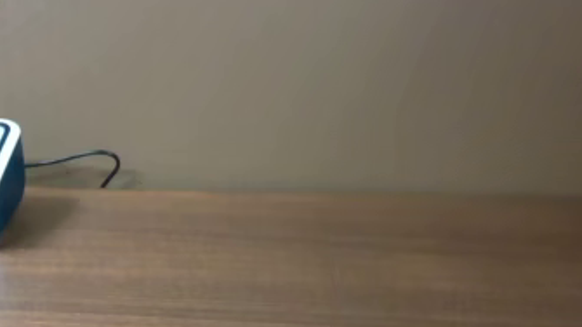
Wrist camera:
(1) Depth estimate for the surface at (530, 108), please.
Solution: Around 25.5 in
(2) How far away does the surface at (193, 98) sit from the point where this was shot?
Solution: Around 23.6 in
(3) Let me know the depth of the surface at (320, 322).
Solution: Around 16.5 in
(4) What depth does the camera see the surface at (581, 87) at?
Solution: Around 25.4 in
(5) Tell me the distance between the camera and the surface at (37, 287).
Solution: Around 16.6 in
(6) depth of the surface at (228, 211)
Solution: Around 22.9 in
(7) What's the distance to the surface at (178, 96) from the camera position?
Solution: Around 23.5 in
